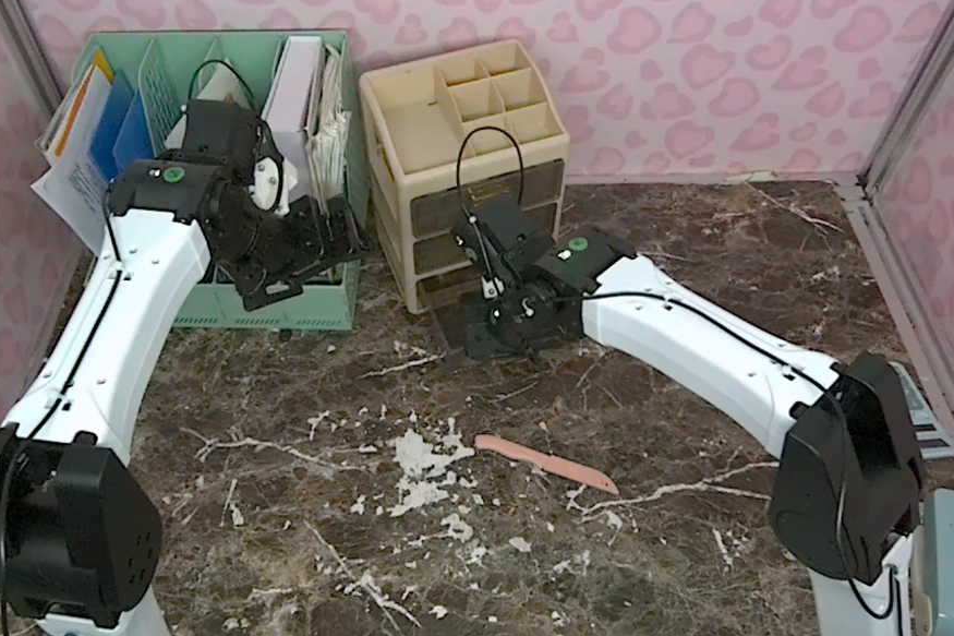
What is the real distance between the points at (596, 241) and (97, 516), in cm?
40.7
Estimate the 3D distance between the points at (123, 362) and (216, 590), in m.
0.459
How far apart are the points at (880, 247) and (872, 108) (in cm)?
20.1
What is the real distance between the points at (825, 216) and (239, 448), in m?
0.883
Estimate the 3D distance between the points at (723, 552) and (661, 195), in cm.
53.3
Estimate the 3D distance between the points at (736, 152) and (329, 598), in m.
0.854
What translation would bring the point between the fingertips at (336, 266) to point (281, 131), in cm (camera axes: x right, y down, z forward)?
-7.6, -15.5, 10.0
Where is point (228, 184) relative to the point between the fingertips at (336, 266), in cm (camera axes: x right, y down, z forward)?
-5.2, -6.6, -22.9
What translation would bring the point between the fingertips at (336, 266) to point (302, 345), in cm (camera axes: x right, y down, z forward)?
-7.1, 10.6, 21.0
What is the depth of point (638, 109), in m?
1.178
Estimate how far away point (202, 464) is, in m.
0.952
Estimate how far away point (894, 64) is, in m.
1.124
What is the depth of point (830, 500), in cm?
49.7
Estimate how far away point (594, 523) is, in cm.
90.2
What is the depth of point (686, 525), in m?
0.902
